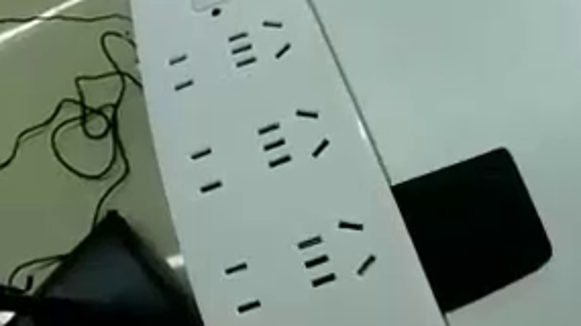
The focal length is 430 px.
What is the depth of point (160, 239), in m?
0.860
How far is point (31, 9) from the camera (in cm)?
99.5
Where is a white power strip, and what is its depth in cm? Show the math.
Pixel: (317, 304)
Edge pixels: (183, 251), (381, 169)
Span in pixels = sqrt((381 - 183)**2 + (251 - 169)**2) = 214 px
Actual span ~ 7.1 cm
Distance = focal length * actual span / span in pixels = 430 * 7.1 / 214 = 14.3 cm
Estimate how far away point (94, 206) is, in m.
0.861
